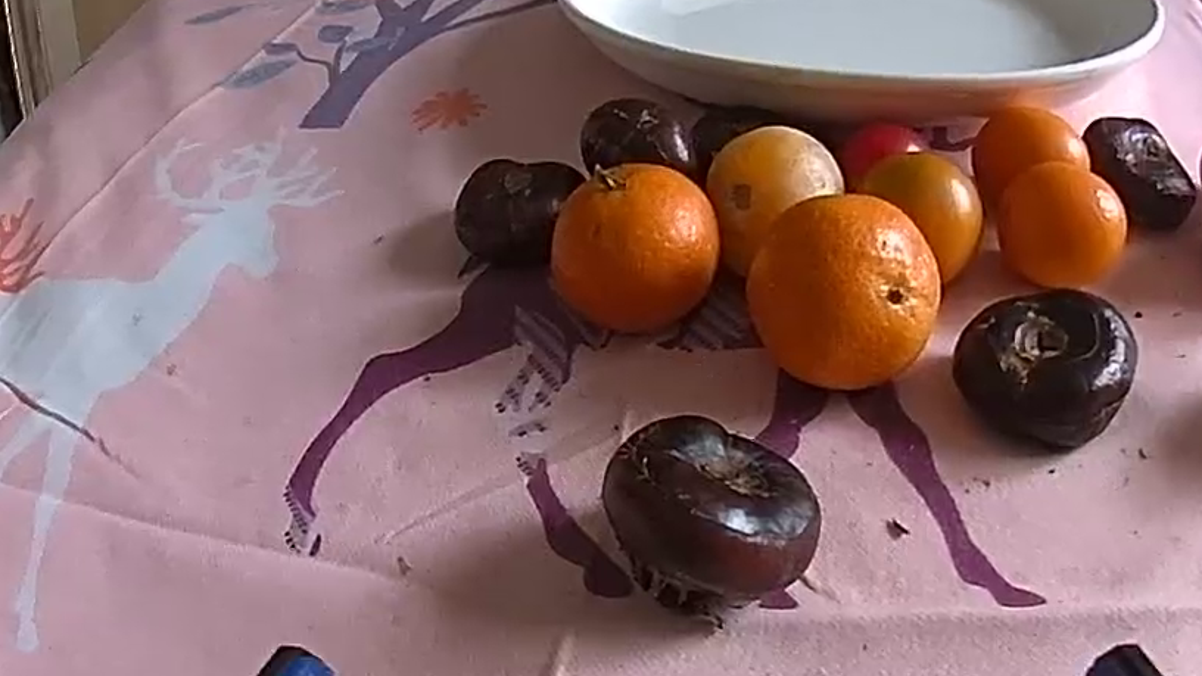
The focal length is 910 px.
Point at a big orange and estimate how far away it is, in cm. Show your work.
Position in the image: (846, 277)
Edge pixels: (747, 293), (940, 293)
Size in the image = 940 − 747 = 193 px
True size ≈ 4.5 cm
Distance = focal length × true size ÷ size in the image = 910 × 4.5 ÷ 193 = 21.2 cm
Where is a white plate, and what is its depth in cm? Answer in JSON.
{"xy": [821, 11], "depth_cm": 38.7}
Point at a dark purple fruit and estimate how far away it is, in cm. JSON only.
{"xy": [510, 203], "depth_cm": 26.1}
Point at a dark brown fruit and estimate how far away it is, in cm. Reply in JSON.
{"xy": [1132, 156], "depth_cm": 26.1}
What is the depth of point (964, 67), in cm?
33.8
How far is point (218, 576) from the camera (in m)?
0.191
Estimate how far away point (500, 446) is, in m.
0.218
